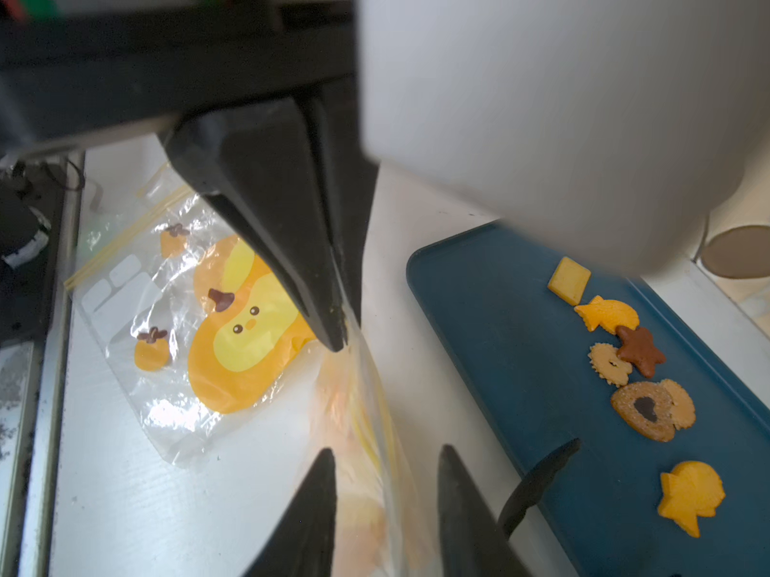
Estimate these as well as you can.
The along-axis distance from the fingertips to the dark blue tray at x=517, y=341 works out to 20.8 cm.
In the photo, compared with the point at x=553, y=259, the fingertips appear lower.
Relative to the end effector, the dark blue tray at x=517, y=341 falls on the right.
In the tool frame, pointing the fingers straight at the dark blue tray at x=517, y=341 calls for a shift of 13.6 cm right and 10.8 cm down.
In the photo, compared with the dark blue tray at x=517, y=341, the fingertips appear lower.
